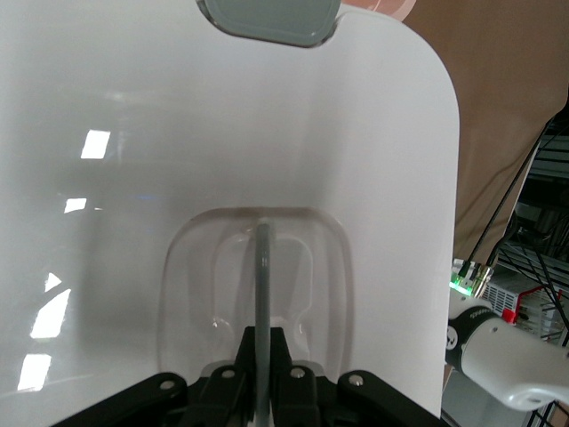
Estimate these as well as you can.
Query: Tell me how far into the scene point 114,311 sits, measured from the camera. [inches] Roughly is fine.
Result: 6
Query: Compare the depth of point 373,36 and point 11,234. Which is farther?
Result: point 373,36
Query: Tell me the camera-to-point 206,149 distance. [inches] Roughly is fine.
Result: 7
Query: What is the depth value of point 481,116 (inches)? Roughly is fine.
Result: 25
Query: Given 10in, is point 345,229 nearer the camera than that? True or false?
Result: true
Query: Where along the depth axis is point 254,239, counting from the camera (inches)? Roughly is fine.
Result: 7
